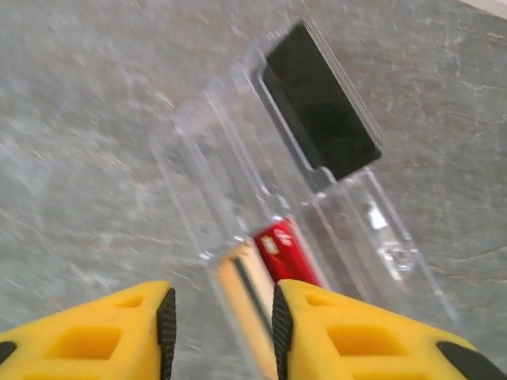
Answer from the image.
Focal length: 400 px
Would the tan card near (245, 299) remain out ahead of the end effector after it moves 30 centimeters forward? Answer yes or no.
No
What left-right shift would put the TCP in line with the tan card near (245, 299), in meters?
Roughly 0.014 meters to the right.
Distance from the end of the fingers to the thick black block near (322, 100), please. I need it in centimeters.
Distance is 16.2 centimeters.
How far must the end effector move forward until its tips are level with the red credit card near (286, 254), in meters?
Approximately 0.124 meters.
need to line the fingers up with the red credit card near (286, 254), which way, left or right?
Pretty sure it's right.
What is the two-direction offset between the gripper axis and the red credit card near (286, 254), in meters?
It's 0.038 meters to the right and 0.094 meters down in the gripper's frame.
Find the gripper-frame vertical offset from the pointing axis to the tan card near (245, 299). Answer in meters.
For the arm to point straight at the tan card near (245, 299), its up/down shift in the end effector's frame is 0.135 meters down.
